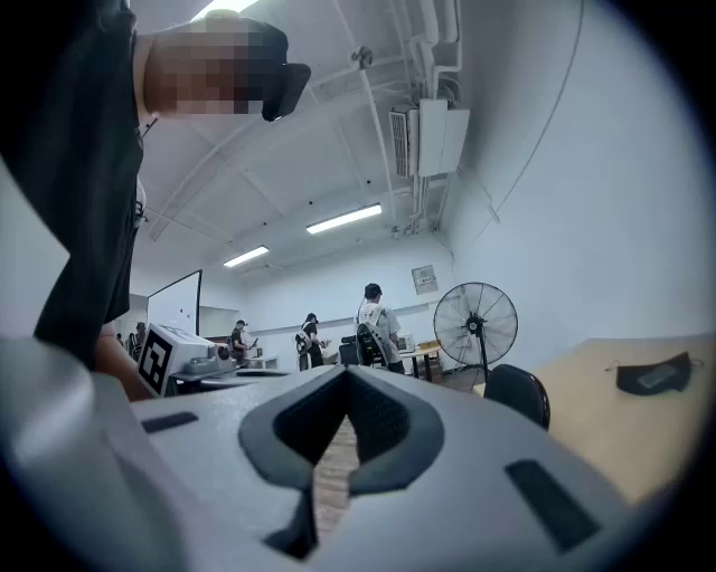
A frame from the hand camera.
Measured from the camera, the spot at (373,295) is 2.0 meters away.
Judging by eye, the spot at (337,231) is 3.6 meters from the camera.
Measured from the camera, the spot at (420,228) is 3.7 meters away.
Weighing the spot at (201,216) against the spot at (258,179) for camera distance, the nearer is the spot at (258,179).
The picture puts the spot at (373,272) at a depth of 3.9 meters.
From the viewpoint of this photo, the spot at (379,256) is 3.9 meters away.
